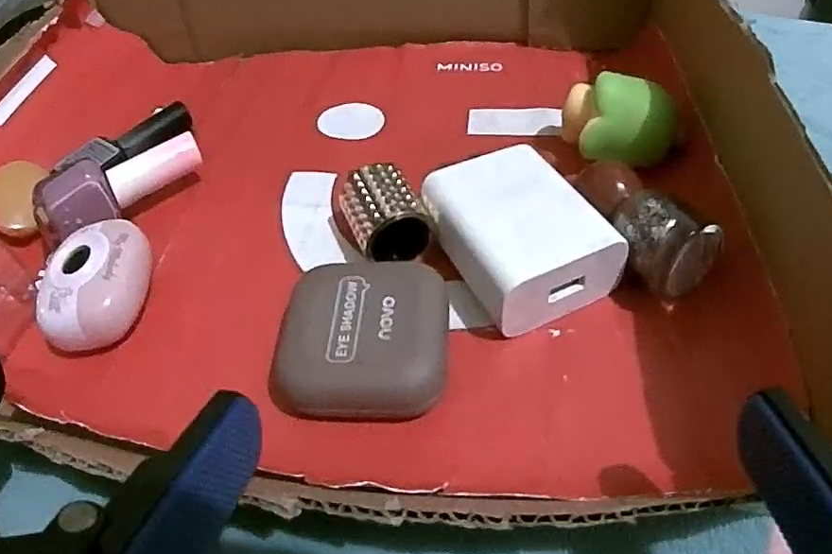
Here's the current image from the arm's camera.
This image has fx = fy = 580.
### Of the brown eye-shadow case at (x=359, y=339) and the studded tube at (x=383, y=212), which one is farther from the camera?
The studded tube.

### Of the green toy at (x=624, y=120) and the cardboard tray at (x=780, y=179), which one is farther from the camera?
The green toy.

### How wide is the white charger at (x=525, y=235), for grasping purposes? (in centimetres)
4.6 centimetres.

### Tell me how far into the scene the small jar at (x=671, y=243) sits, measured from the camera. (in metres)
0.173 metres.

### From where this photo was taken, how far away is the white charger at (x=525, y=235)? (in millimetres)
174 millimetres.

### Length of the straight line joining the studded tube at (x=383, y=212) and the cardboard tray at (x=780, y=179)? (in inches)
4.7 inches.

